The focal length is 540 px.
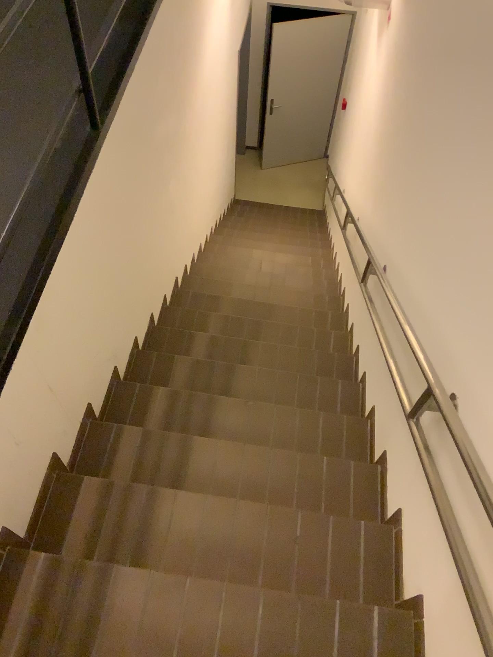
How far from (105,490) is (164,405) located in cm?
60

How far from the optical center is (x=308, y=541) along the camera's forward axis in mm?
1775

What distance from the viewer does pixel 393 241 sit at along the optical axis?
8.20ft

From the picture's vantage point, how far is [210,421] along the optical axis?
7.82 ft

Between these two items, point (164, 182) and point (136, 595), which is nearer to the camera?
point (136, 595)

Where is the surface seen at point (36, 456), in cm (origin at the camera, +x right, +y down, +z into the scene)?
(-64, 41, 166)

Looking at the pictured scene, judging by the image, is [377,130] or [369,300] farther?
[377,130]

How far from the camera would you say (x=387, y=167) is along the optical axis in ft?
9.39

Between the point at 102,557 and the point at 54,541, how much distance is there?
6.7 inches

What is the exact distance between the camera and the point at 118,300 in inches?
94.3

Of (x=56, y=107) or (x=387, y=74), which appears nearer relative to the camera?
(x=56, y=107)

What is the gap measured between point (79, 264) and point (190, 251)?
7.67 feet

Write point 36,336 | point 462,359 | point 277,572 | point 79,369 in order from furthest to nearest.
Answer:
1. point 79,369
2. point 277,572
3. point 36,336
4. point 462,359

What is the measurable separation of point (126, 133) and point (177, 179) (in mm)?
1122

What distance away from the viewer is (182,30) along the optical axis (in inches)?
114

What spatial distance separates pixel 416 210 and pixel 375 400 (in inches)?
33.2

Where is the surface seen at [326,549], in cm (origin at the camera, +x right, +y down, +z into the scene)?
(26, 74, 176)

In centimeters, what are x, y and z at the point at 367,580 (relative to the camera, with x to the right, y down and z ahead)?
(37, 80, 168)

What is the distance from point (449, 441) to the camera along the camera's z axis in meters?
1.43

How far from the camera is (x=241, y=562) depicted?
5.65 ft

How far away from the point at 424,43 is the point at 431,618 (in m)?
2.21

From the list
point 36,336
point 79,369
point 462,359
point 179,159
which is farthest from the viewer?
point 179,159

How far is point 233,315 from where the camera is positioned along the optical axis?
11.4ft
